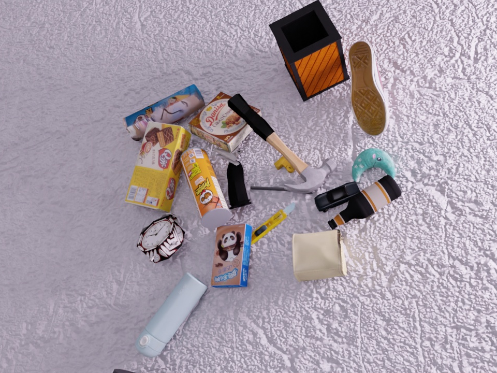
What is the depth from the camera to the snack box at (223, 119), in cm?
128.6
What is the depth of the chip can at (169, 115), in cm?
135.2
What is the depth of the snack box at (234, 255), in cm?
115.4
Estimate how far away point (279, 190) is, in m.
1.202
